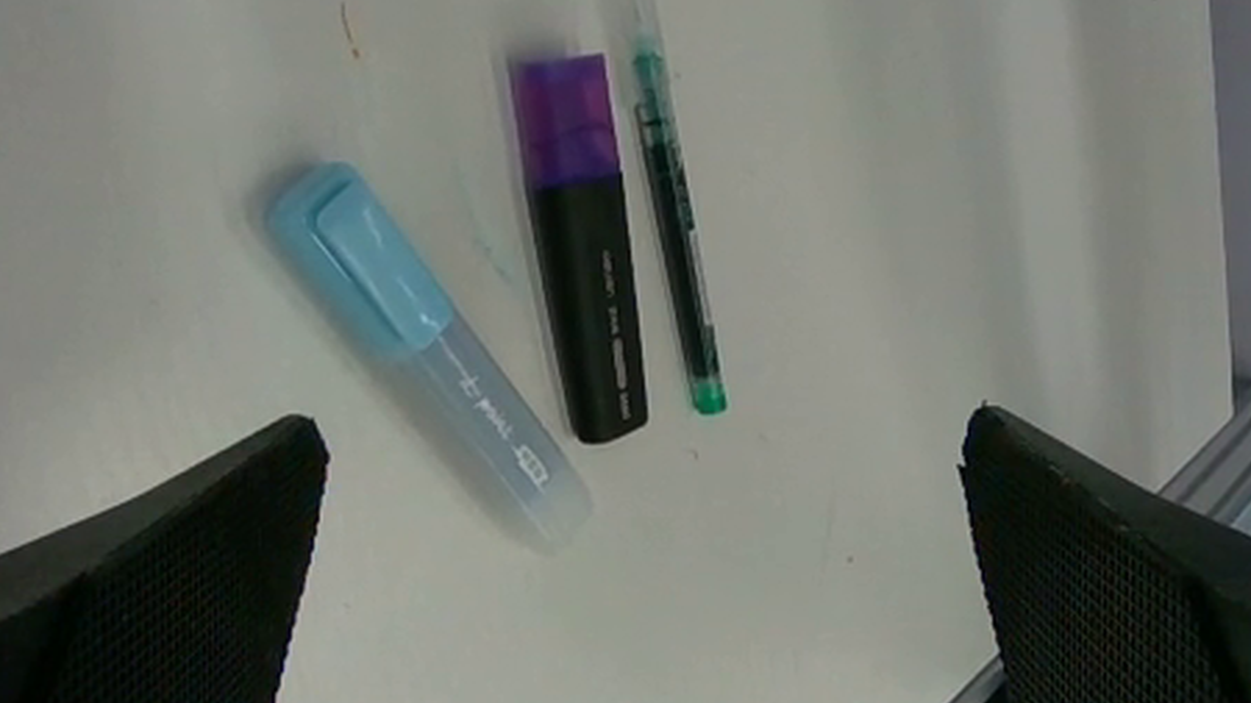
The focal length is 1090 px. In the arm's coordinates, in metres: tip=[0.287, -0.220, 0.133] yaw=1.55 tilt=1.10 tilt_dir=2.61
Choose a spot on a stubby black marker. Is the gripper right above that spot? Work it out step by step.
Stubby black marker: at (565, 140)
Where the gripper would land: (243, 392)
Gap right in the picture ~ 0.080 m
Gap up in the picture ~ 0.063 m
Picture right, in the arm's axes = (cos(yaw), sin(yaw)) = (cos(1.55), sin(1.55)) = (0.021, 1.000)
Picture up, in the arm's axes = (-sin(yaw), cos(yaw)) = (-1.000, 0.021)
Move = gap right * picture right + gap up * picture up = 0.080 * (0.021, 1.000) + 0.063 * (-1.000, 0.021) = (-0.061, 0.081) m
Target = tip + move = (0.287, -0.220) + (-0.061, 0.081) = (0.226, -0.139) m
Distance to move = sqrt((-0.061)**2 + 0.081**2) = 0.101 m
Lined up (within 0.02 m)? 0.101 >= 0.02, so no
